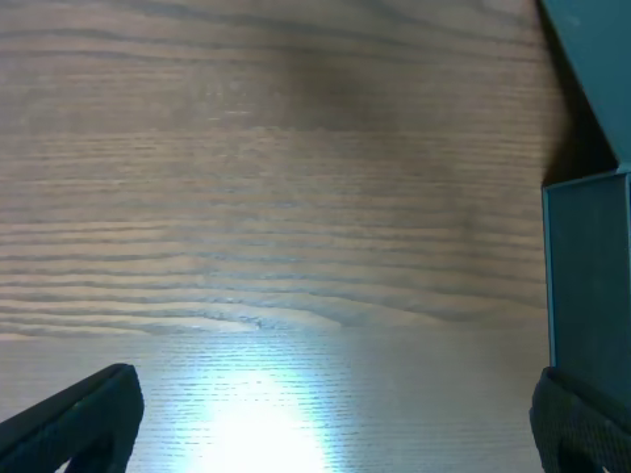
**Taking the container wall at (586, 263) as the reference, how far behind it is the point at (483, 163) in depth? Roughly is fine.**
Approximately 4 cm

**the camera and the point at (218, 221) less than 20 cm apart? Write 1 for yes and 0 for no.**
0

**Is the point at (284, 432) more than 45 cm from where the picture was taken? Write 1 for yes and 0 for no.**
0

**In this picture, how far from the camera is the point at (494, 129)? Roughly is fine.**
Approximately 31 cm

**How far from the camera would you say the point at (376, 163) is? Roughly is fine.**
Approximately 31 cm

**How far does the point at (46, 322) lie from the point of view of this shot? Roughly is fine.**
Approximately 30 cm

**distance camera the point at (443, 367)
Roughly is fine.**
Approximately 31 cm

**Judging from the image, how far is the container wall at (586, 263) from the point at (443, 367)? Roughly is fine.**
Approximately 12 cm

